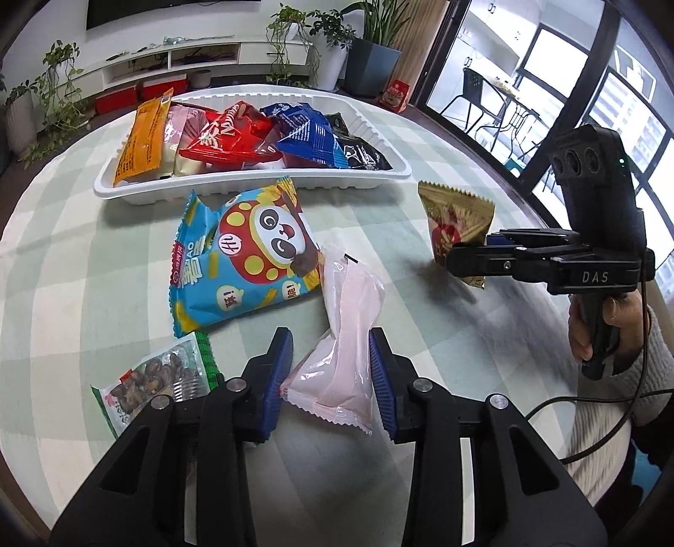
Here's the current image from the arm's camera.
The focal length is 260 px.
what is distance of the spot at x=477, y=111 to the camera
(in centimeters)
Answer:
~188.0 centimeters.
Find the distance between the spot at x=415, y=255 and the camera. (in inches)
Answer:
~7.9 inches.
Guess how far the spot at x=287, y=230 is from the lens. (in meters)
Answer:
~0.143 meters.
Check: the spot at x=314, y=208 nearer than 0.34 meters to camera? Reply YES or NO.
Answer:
YES.
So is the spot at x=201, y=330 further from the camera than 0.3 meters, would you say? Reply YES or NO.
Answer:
NO.
